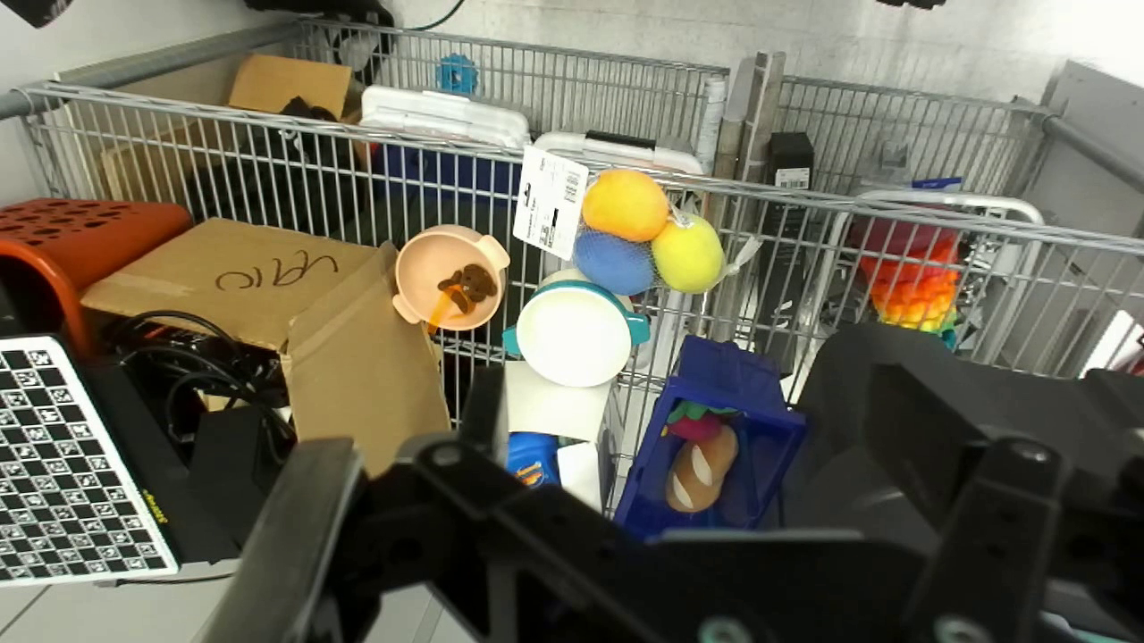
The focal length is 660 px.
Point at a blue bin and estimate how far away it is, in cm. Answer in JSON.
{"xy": [728, 378], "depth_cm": 65.3}
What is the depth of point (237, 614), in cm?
7.9
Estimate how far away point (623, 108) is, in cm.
128.1
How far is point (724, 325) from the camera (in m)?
0.793
